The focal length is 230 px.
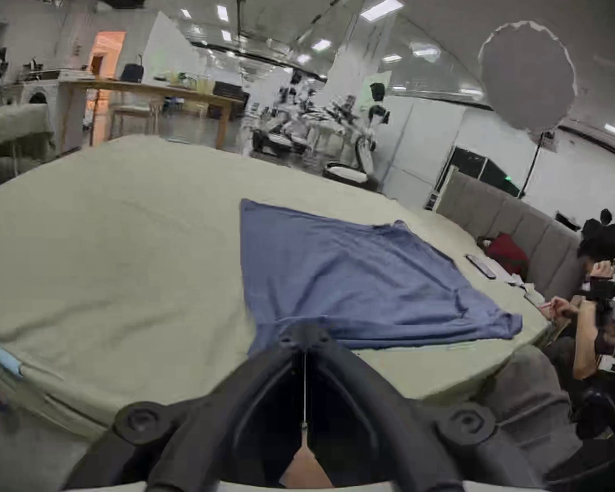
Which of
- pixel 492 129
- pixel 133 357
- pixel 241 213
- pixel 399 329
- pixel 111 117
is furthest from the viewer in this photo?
pixel 492 129

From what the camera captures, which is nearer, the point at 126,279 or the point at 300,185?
the point at 126,279

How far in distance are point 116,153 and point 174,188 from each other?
0.41 m

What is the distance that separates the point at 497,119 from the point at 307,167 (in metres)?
6.78

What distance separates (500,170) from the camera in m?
3.50

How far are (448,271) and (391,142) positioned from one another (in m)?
3.60

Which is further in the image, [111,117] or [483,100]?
[483,100]

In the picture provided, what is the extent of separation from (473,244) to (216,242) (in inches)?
49.69

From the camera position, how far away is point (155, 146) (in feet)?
2.71

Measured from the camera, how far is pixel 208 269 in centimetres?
33.9

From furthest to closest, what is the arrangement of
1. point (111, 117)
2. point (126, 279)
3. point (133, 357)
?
point (111, 117), point (126, 279), point (133, 357)

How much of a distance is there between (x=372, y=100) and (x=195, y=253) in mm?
2993

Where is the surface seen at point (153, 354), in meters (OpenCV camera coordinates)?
(-0.157, 0.116, 0.191)

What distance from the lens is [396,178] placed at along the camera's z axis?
136.36 inches

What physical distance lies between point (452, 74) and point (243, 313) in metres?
10.17

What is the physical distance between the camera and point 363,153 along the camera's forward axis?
2.75 metres

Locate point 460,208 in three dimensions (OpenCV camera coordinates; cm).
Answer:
(101.6, -22.8, 132.1)

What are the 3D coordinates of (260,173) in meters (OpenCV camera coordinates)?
(-0.197, -0.302, 0.926)

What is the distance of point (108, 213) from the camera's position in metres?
0.35

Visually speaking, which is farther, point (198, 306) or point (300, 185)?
point (300, 185)

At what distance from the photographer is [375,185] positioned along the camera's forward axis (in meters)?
2.86

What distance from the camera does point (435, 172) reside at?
2791 millimetres

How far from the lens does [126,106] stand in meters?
1.91
